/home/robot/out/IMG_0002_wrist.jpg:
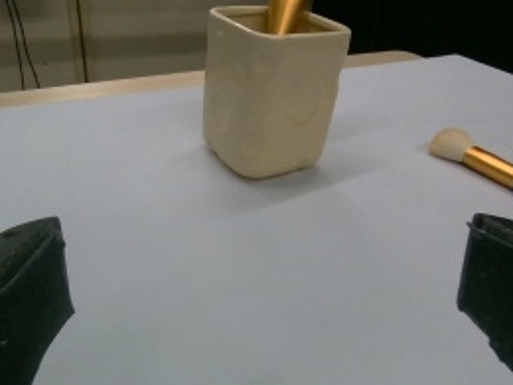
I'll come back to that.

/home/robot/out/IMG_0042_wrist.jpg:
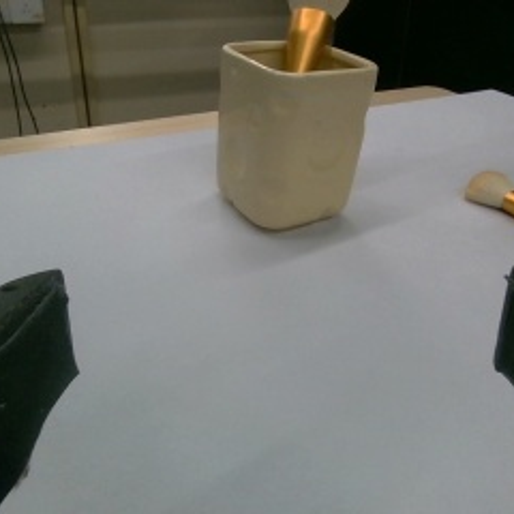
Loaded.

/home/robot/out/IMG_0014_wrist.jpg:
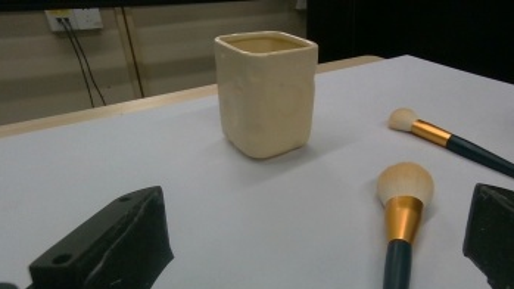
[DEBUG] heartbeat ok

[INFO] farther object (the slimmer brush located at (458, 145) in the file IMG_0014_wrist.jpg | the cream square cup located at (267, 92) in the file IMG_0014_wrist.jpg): The slimmer brush
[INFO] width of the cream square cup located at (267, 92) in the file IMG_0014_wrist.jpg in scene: 9.7 cm
